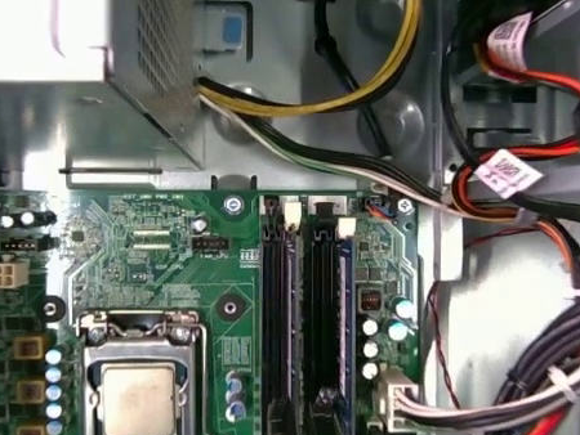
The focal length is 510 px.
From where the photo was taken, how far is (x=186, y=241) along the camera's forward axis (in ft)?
0.701

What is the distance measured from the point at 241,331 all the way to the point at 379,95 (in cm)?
11.0

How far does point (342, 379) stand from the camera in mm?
200

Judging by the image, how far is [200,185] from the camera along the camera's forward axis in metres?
0.220

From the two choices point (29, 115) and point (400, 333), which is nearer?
point (29, 115)

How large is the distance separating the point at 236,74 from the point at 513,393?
16.8 cm

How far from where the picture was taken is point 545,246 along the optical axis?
243 millimetres

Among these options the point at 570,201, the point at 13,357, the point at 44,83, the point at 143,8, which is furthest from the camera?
the point at 13,357

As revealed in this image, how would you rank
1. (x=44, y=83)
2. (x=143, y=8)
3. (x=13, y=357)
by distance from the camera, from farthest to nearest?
(x=13, y=357)
(x=143, y=8)
(x=44, y=83)

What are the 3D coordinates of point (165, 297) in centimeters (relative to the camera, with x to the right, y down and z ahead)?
(-5.2, 3.4, 21.2)

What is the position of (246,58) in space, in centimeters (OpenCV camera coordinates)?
(-1.9, -7.0, 22.6)

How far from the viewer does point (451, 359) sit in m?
0.237

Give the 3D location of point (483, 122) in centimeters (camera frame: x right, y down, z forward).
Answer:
(8.6, -4.2, 22.9)

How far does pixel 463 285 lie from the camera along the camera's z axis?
239mm

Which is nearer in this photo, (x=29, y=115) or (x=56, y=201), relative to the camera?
(x=29, y=115)

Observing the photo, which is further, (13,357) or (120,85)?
(13,357)

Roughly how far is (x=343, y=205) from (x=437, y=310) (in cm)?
6.8

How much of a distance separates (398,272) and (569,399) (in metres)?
0.078

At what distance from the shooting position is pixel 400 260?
0.724ft

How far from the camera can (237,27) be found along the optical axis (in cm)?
22.5

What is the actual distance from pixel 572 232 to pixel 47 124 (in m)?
0.187

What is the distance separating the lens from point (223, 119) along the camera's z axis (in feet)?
0.735

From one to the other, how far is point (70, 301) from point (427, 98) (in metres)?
0.179
